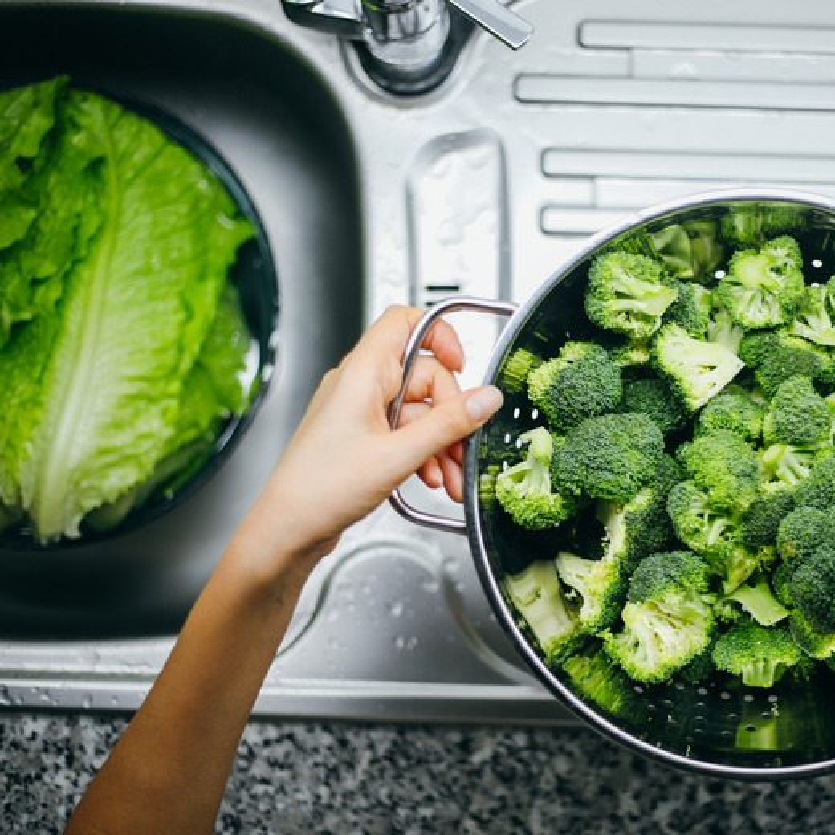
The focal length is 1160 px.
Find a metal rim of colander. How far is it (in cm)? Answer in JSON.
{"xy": [532, 651], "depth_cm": 49.0}
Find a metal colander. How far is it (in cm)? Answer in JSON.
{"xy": [733, 705], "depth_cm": 53.3}
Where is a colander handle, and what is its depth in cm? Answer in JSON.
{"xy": [405, 382], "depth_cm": 49.6}
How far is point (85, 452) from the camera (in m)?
0.59
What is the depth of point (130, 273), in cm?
59.8
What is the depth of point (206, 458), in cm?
62.5
